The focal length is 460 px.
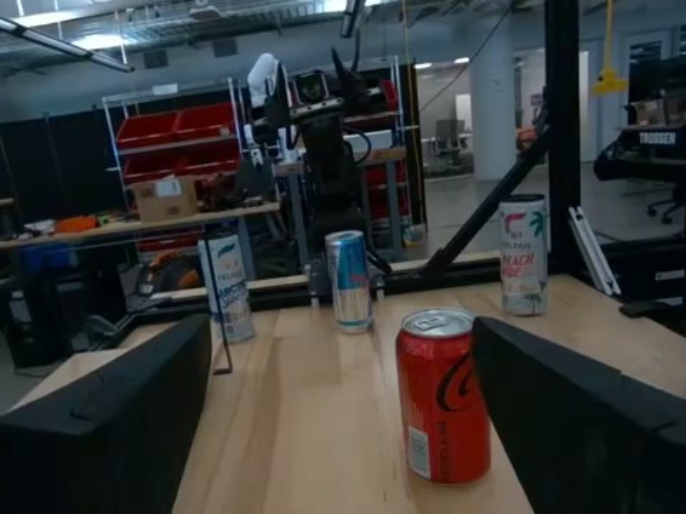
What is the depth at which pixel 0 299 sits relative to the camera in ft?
9.44

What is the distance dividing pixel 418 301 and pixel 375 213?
8.609ft

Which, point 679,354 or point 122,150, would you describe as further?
point 122,150

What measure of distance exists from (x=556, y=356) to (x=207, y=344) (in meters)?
0.07

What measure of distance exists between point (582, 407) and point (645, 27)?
18.024 ft

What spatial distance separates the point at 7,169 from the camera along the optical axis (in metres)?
3.57

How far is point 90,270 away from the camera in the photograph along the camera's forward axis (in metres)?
3.06

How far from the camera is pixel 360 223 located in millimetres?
722

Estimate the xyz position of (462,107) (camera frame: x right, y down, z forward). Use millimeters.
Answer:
(1213, -1530, 4832)

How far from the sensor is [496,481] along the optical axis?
35.1 cm

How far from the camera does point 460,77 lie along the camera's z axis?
15.720 feet

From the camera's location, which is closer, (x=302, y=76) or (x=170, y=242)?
(x=302, y=76)

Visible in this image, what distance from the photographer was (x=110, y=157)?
364.9 cm

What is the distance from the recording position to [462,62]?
485.0cm

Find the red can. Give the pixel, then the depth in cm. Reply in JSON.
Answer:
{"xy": [445, 396], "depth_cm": 31.8}

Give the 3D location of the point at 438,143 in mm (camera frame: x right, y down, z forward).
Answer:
(973, -1175, 4867)

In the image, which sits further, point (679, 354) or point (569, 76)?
point (569, 76)

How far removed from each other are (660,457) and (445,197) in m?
4.83
